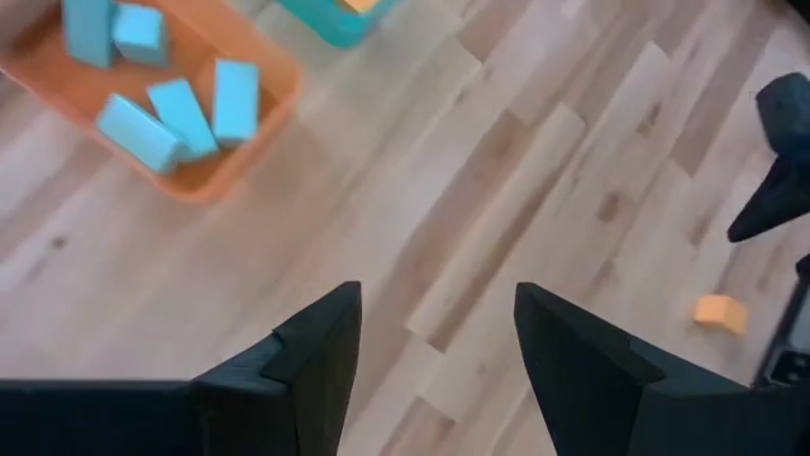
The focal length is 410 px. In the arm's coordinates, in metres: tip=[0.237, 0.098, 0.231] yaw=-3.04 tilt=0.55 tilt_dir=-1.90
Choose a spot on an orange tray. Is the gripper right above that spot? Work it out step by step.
Orange tray: pixel (211, 33)
Going straight down, the gripper lands at: (349, 295)
Offset right in the image ≈ -0.118 m
Offset up in the image ≈ 0.212 m
Image right, in the arm's axes = (cos(yaw), sin(yaw)) = (cos(-3.04), sin(-3.04)) = (-0.995, -0.101)
Image up, in the arm's axes = (-sin(yaw), cos(yaw)) = (0.101, -0.995)
Move = offset right × image right + offset up × image up = -0.118 × (-0.995, -0.101) + 0.212 × (0.101, -0.995) = (0.139, -0.199) m
Goal = tip + move = (0.237, 0.098) + (0.139, -0.199) = (0.376, -0.101) m
Length of the move = √(0.139² + (-0.199)²) = 0.243 m
Lined up (within 0.02 m)? 0.243 ≥ 0.02, so no
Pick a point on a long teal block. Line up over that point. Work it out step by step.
Long teal block: pixel (128, 124)
Going straight down, the gripper lands at: (349, 295)
Offset right in the image ≈ -0.164 m
Offset up in the image ≈ 0.122 m
Image right, in the arm's axes = (cos(yaw), sin(yaw)) = (cos(-3.04), sin(-3.04)) = (-0.995, -0.101)
Image up, in the arm's axes = (-sin(yaw), cos(yaw)) = (0.101, -0.995)
Move = offset right × image right + offset up × image up = -0.164 × (-0.995, -0.101) + 0.122 × (0.101, -0.995) = (0.176, -0.105) m
Goal = tip + move = (0.237, 0.098) + (0.176, -0.105) = (0.413, -0.007) m
Length of the move = √(0.176² + (-0.105)²) = 0.205 m
Already lined up (within 0.02 m)? 0.205 ≥ 0.02, so no
